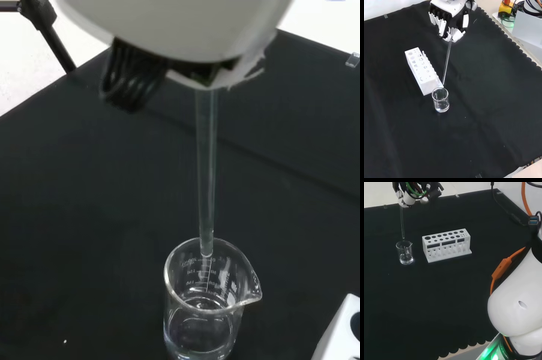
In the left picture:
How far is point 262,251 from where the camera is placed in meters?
0.480

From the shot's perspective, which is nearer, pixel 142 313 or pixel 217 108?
pixel 142 313

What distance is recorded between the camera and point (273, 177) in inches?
22.01

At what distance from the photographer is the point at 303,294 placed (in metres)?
0.446

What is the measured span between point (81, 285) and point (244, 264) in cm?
17.1

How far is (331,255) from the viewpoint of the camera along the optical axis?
480 millimetres

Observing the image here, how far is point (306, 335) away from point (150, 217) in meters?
0.200

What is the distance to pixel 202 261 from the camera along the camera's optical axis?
38.1cm

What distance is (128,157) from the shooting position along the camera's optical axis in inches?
22.41

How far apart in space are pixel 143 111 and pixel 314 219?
0.901 feet

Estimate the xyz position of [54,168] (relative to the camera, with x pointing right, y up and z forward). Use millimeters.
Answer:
(-147, 14, 550)

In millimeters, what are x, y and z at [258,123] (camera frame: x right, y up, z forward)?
(109, 79, 634)

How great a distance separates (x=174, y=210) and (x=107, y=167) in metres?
0.104

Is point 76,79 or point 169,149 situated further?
point 76,79

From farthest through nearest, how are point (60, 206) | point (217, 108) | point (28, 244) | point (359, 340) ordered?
1. point (217, 108)
2. point (60, 206)
3. point (28, 244)
4. point (359, 340)

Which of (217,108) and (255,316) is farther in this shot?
(217,108)

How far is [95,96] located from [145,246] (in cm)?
27.1

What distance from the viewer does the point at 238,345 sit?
40.7cm

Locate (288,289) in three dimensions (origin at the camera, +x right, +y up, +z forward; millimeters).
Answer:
(107, -109, 449)

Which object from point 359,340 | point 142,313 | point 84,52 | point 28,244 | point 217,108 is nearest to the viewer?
point 359,340

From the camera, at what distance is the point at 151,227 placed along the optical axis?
1.625 ft

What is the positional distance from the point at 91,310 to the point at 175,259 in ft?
0.377

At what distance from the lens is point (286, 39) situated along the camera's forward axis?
2.649ft
